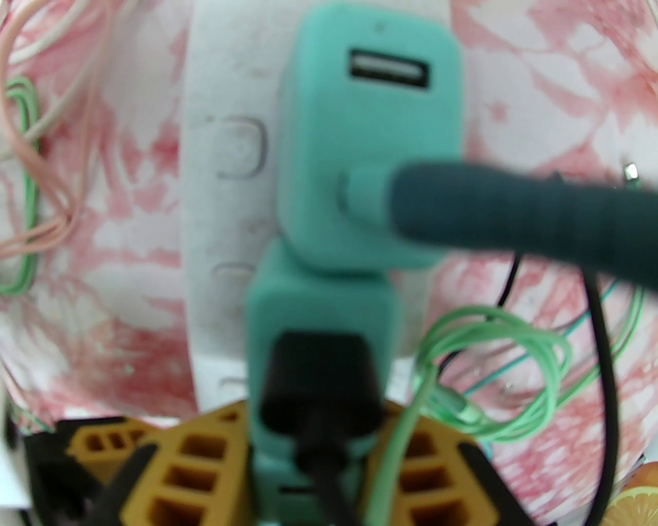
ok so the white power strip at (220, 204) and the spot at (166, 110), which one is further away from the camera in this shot spot at (166, 110)
